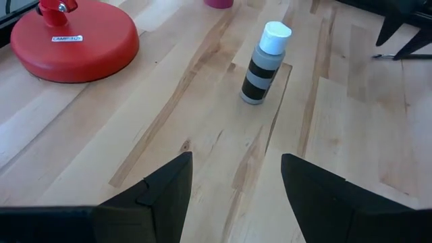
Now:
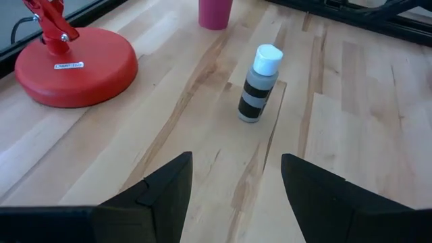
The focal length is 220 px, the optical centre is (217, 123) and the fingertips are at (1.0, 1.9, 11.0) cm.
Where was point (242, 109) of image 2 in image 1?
[246, 90]
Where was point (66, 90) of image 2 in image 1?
[64, 64]
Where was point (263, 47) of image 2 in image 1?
[271, 24]
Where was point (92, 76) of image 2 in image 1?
[92, 51]
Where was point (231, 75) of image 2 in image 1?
[235, 55]
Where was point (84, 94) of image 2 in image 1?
[82, 69]
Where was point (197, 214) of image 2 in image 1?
[198, 193]
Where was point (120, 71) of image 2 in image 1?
[121, 47]
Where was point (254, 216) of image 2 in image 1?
[255, 198]
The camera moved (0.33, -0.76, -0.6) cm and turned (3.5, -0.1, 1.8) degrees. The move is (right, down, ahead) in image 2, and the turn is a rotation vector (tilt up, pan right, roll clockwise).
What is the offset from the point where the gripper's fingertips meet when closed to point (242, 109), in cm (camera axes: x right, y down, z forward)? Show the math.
In image 1: (246, 90)
Lens distortion: small
Corrected for the turn = (246, 90) rotated by (-3.5, 0.1, -1.8) degrees = (245, 103)
Disparity in y = 103 − 109 = -6 px, too small to triangulate
Estimated depth ≈ 27.9 cm
Right of the camera = (x − centre x) × depth / focal length = (242 − 217) × 27.9 / 220 = 3.2 cm
Down from the camera = (y − centre y) × depth / focal length = (109 − 123) × 27.9 / 220 = -1.8 cm
Offset = (right, down, depth) − fingertips = (3.2, -1.8, 27.9) − (1.0, 1.9, 11.0) = (2.2, -3.7, 16.9) cm
Between the fingers? no
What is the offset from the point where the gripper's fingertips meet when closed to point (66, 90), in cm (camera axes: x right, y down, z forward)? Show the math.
In image 1: (64, 64)
Lens distortion: small
Corrected for the turn = (64, 64) rotated by (-3.5, 0.1, -1.8) degrees = (65, 83)
Disparity in y = 83 − 90 = -7 px, too small to triangulate
Estimated depth ≈ 25.6 cm
Right of the camera ≈ -17.9 cm
Down from the camera ≈ -4.0 cm
Offset = (right, down, depth) − fingertips = (-17.9, -4.0, 25.6) − (1.0, 1.9, 11.0) = (-18.9, -5.9, 14.6) cm
Between the fingers? no
